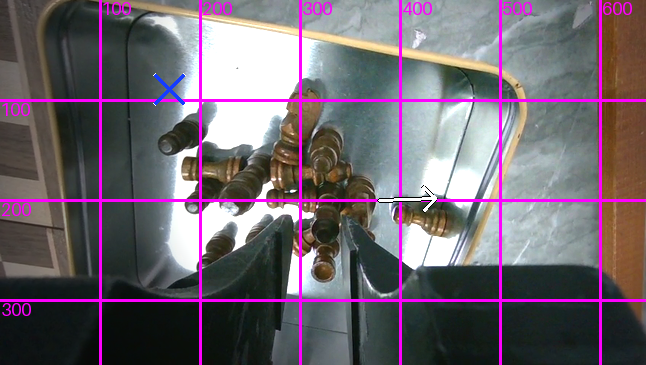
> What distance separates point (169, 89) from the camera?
Somewhere near 175 mm.
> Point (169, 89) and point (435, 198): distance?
I'd say 158 mm.
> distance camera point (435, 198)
Close to 190 mm.
